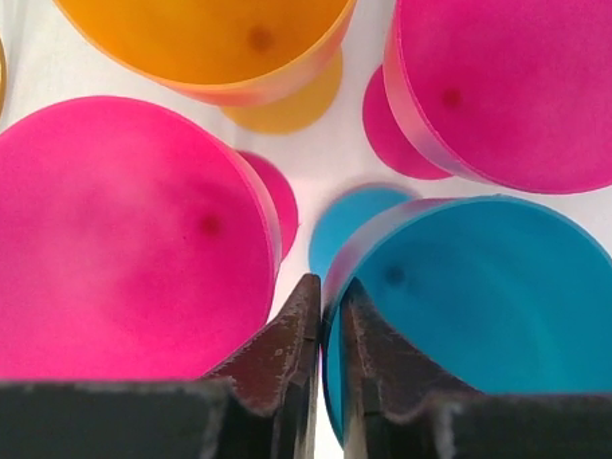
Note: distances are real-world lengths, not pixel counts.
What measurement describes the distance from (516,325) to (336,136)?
0.16 m

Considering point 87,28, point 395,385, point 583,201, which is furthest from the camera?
point 583,201

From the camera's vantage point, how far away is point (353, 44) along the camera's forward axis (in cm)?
28.5

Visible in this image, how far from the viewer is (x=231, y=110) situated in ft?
0.95

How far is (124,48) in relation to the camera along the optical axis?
0.15 metres

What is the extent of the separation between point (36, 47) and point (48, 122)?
195mm

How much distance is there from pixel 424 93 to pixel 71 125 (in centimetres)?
14.8

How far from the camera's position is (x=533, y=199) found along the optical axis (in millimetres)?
290

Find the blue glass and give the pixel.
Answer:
[493,306]

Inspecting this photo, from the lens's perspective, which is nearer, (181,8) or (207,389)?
(207,389)

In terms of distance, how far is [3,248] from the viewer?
149 millimetres

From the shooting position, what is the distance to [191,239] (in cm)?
23.6

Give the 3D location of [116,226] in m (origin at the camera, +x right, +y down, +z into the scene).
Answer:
(-0.072, -0.001, 0.203)

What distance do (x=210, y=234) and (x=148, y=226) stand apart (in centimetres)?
2.9

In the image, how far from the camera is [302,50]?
235 mm

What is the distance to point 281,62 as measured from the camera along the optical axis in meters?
0.24

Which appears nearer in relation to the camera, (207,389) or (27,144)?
(207,389)

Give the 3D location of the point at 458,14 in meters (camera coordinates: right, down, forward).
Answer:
(0.057, -0.080, 0.190)
